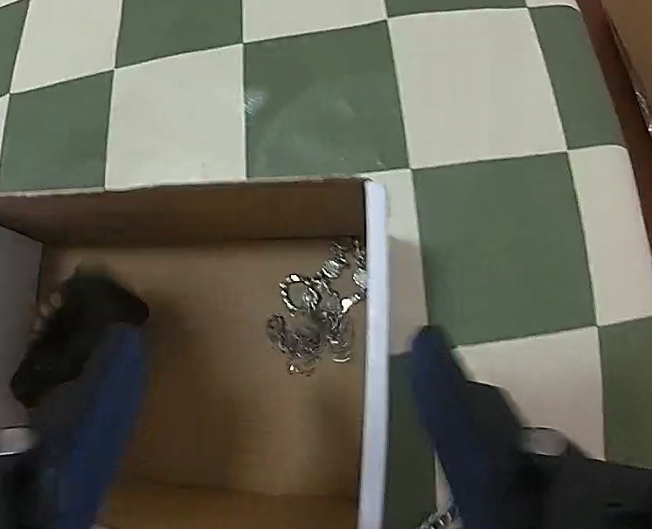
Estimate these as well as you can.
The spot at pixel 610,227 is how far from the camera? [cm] 22.0 centimeters.
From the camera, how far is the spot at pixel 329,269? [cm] 23.2 centimeters.
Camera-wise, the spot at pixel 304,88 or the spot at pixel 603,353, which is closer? The spot at pixel 603,353.
